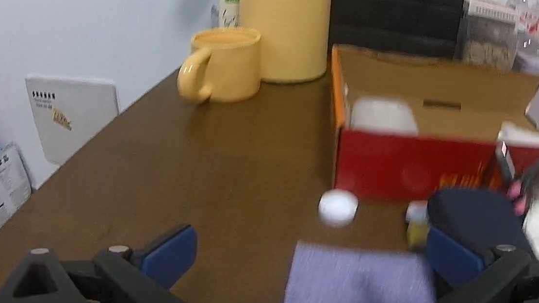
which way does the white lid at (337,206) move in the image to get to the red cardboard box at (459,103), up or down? up
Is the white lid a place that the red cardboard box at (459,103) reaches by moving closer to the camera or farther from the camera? closer
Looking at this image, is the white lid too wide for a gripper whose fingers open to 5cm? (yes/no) no
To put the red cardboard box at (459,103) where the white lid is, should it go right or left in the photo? left
